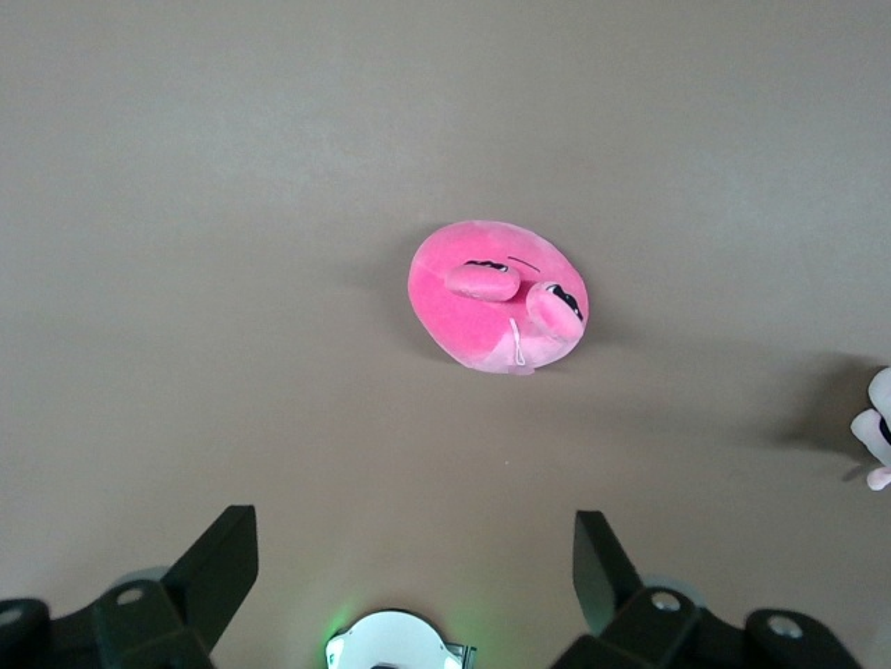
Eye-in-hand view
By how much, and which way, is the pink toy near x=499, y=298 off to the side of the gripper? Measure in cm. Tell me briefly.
Close to 5.1 cm to the right.

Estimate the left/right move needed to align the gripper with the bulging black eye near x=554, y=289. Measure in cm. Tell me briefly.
From here, 9.9 cm to the right.

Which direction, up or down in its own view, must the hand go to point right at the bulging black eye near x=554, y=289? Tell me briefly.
Needs to go up.

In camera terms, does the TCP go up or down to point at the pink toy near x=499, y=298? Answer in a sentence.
That's a move up.

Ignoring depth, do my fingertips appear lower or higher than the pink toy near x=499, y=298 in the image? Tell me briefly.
The fingertips are lower in the image.

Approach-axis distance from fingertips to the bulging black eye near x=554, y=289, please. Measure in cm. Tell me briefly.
Looks like 30.4 cm.

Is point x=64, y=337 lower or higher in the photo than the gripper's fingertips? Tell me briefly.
In the photo, point x=64, y=337 appears higher than the gripper's fingertips.

